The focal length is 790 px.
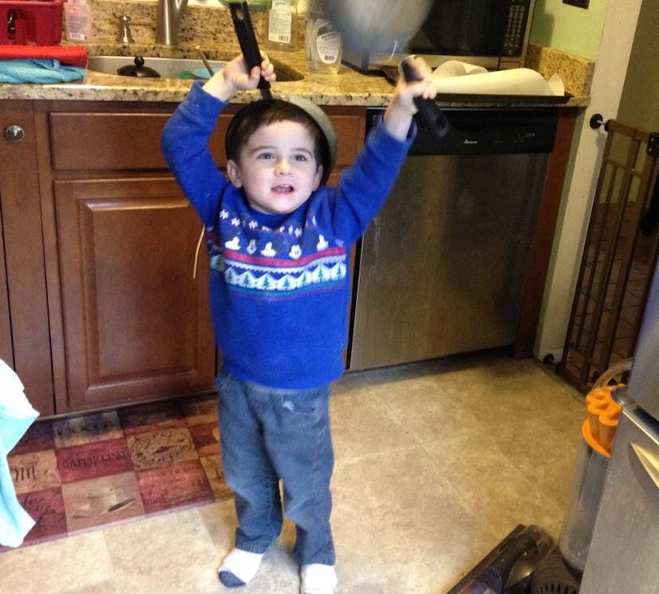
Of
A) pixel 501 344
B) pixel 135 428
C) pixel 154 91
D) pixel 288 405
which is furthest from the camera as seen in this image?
pixel 501 344

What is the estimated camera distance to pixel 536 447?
6.66 ft

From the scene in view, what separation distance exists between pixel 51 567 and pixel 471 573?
83cm

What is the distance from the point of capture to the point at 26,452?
6.19 ft

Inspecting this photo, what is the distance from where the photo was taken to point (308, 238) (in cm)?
124

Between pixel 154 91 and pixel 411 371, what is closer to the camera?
pixel 154 91

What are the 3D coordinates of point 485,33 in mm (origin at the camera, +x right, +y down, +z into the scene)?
(417, -704, 2104)

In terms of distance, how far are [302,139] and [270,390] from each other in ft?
1.39

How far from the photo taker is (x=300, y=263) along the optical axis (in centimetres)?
125

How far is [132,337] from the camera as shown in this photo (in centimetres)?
191

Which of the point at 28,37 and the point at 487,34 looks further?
the point at 487,34

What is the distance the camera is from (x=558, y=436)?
6.84 ft

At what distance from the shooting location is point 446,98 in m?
1.92

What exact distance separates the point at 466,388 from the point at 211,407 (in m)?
0.74

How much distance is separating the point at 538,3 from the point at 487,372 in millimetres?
1075

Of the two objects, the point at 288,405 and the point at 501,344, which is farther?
the point at 501,344

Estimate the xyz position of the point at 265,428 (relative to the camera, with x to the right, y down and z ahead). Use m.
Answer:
(-0.11, 0.23, 1.38)

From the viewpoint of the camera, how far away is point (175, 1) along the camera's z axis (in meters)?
2.14

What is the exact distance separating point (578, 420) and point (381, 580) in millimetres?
849

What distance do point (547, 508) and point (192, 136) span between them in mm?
1182

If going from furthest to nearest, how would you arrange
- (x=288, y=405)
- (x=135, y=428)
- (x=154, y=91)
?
1. (x=135, y=428)
2. (x=154, y=91)
3. (x=288, y=405)

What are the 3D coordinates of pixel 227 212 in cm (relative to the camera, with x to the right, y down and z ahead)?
(-17, -14, 127)

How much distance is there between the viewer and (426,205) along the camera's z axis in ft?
6.77
